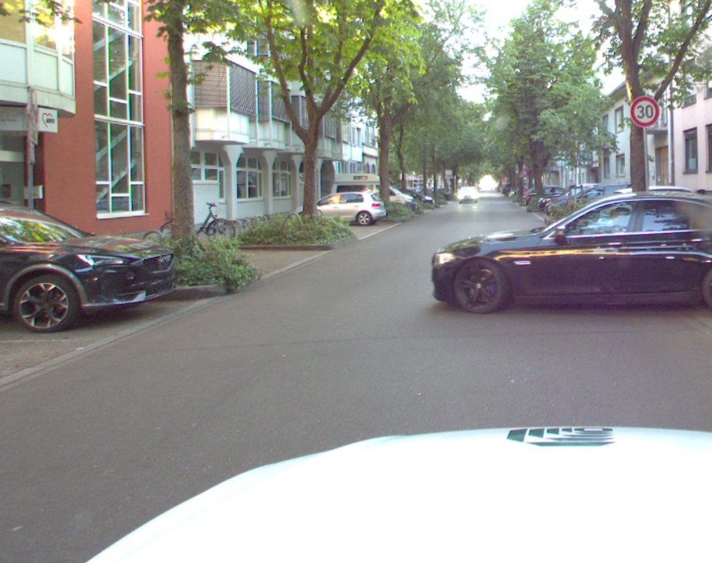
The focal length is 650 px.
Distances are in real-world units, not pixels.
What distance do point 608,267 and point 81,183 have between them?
16.8 m

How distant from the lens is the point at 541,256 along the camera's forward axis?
24.5 ft

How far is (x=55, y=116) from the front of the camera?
656 inches

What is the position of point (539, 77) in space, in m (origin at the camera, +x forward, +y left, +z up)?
(32.46, -9.65, 10.60)

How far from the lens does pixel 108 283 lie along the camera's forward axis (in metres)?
9.16

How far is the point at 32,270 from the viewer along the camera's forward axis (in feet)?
29.9

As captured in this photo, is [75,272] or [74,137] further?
[74,137]

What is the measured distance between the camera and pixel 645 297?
7.05 metres

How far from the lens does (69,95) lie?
17534 mm

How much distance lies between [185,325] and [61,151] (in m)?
12.5

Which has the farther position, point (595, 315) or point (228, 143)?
point (228, 143)

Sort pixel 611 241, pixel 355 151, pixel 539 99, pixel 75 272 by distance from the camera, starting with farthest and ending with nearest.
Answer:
pixel 355 151
pixel 539 99
pixel 75 272
pixel 611 241

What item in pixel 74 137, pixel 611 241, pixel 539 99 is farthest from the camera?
pixel 539 99

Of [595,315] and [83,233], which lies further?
[83,233]

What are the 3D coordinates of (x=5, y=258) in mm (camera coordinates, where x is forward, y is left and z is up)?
(9160, 3830, 365)

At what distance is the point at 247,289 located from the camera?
39.2ft

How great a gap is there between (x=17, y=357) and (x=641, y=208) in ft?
23.5

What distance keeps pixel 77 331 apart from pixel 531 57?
29804mm

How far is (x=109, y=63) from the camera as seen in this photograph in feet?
73.4

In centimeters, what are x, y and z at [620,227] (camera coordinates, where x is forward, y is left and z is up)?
(721, -313, 57)

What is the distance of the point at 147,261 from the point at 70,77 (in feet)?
32.5

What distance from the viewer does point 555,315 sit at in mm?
7543

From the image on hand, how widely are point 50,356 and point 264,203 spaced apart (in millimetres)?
26887
